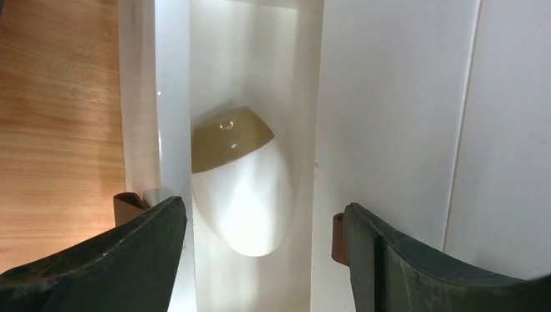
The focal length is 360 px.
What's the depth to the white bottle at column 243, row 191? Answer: 250 millimeters
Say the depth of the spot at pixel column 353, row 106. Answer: 155 millimeters
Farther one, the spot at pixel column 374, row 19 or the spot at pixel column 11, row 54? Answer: the spot at pixel column 11, row 54
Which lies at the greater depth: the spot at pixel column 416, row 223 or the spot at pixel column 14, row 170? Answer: the spot at pixel column 14, row 170
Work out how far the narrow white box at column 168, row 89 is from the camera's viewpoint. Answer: 135 millimeters
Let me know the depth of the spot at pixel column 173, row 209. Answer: 132 millimeters
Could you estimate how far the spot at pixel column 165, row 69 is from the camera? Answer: 133 millimeters
